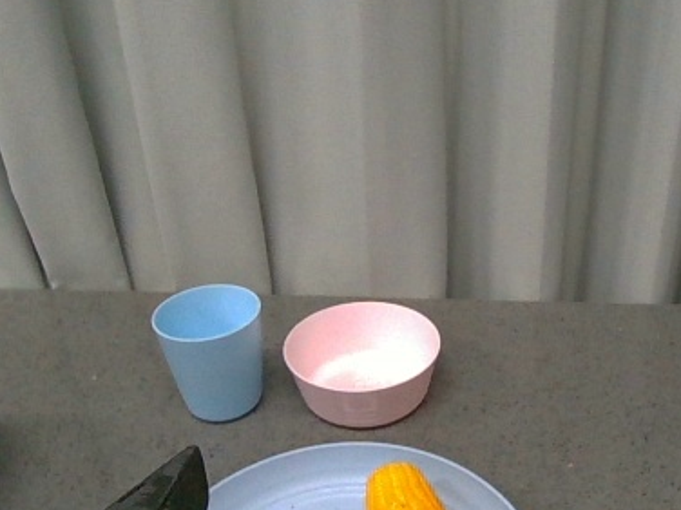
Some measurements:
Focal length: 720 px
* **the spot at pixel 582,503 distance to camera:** 44.3 cm
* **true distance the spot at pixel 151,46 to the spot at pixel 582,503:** 47.4 cm
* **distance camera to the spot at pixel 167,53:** 60.9 cm
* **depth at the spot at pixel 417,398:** 53.3 cm
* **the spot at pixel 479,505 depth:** 42.0 cm
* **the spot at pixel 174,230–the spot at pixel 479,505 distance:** 40.0 cm
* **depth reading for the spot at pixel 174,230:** 69.4 cm
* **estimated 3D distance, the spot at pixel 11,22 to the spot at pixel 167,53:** 12.3 cm
